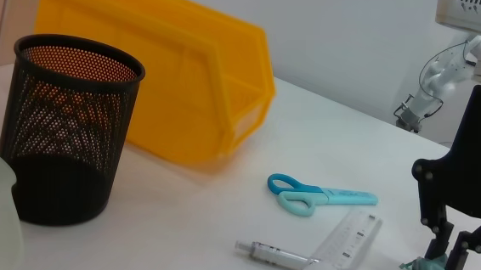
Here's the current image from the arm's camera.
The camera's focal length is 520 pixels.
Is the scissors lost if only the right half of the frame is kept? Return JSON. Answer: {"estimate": "no"}
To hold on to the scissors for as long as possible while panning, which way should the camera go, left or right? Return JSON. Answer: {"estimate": "right"}
